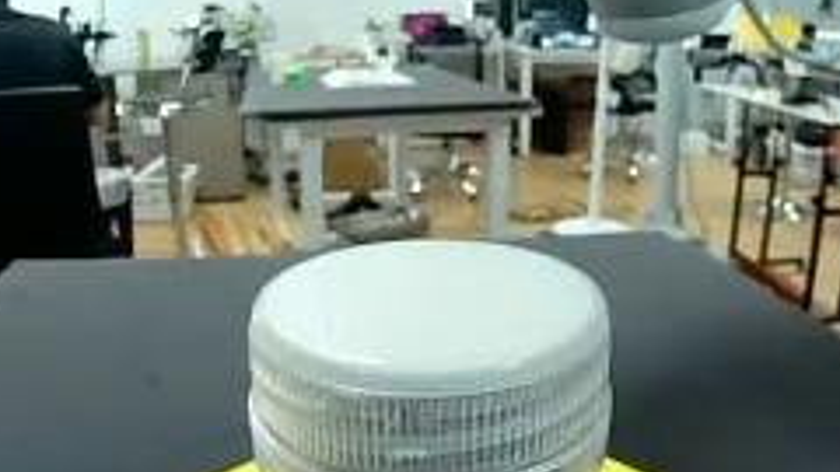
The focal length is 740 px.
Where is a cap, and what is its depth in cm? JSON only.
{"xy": [428, 372], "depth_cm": 7.6}
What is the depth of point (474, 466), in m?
0.08
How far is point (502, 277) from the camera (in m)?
0.10
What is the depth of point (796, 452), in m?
0.36
